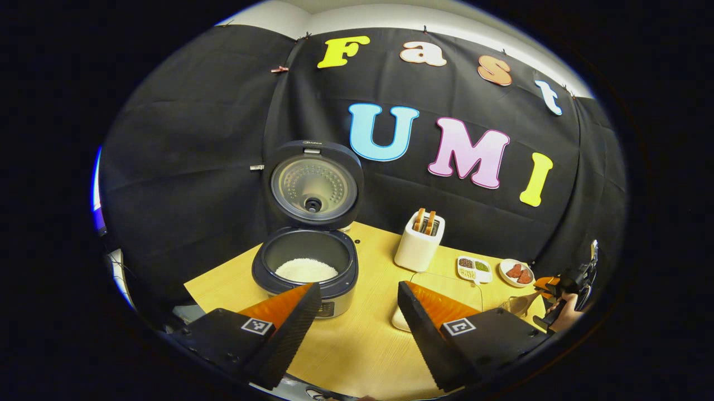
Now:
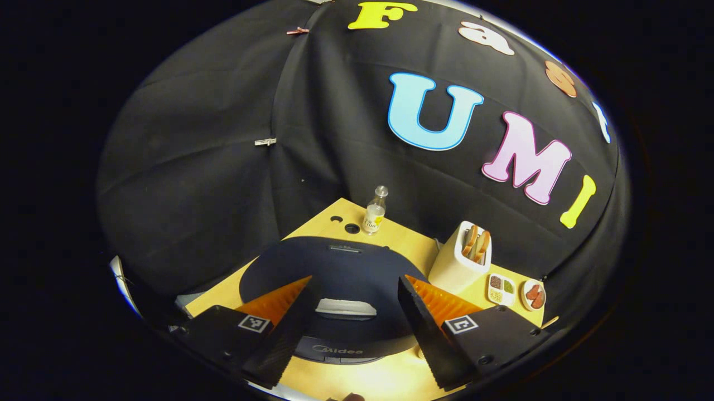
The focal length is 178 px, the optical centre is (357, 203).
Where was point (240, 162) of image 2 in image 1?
[238, 183]
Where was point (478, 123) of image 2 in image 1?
[417, 133]
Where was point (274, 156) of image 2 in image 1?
[264, 179]
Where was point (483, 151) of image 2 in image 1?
[426, 154]
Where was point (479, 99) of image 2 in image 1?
[416, 113]
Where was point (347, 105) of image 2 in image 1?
[319, 135]
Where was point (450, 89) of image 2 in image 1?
[393, 110]
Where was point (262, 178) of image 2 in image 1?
[255, 197]
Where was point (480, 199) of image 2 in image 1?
[434, 194]
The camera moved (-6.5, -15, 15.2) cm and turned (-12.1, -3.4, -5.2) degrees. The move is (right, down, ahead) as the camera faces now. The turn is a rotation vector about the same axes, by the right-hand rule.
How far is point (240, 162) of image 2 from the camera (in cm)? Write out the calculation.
In image 1: (238, 183)
Lens distortion: too large to triangulate
Depth ≈ 64.8 cm
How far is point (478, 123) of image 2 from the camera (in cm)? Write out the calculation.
In image 1: (417, 133)
Lens distortion: too large to triangulate
Depth ≈ 43.5 cm
